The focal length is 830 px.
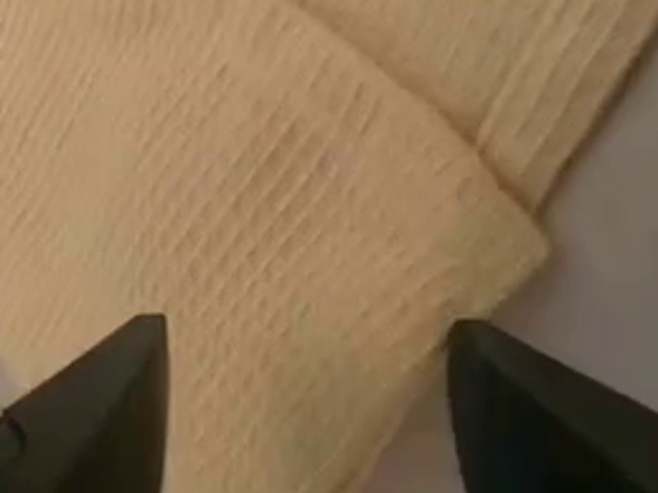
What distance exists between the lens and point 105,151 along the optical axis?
16.1 centimetres

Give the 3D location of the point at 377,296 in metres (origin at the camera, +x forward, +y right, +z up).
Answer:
(0.132, 0.007, -0.008)

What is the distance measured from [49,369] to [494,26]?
0.422 ft

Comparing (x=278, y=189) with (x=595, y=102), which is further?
(x=278, y=189)

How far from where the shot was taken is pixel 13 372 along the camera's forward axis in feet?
0.652

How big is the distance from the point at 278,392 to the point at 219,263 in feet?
0.083

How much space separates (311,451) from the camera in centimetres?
14.7

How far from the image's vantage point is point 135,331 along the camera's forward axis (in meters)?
0.097

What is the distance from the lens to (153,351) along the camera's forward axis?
0.298 feet

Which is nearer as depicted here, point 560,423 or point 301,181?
point 560,423

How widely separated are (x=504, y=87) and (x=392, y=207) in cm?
2.5

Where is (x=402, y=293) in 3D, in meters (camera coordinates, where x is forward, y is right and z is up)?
(0.129, 0.011, -0.007)

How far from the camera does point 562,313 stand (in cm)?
11.8

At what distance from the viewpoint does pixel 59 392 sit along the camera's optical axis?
0.078 metres

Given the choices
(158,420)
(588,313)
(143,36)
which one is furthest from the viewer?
(143,36)

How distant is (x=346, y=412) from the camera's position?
0.462ft

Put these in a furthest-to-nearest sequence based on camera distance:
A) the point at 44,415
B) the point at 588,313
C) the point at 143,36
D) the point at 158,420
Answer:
the point at 143,36 → the point at 588,313 → the point at 158,420 → the point at 44,415

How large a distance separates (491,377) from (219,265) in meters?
0.067

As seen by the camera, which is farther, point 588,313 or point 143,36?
point 143,36

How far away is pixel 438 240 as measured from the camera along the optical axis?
124 millimetres

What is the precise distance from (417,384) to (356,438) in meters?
0.016

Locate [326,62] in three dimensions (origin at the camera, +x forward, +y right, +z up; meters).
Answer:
(0.127, -0.001, 0.028)
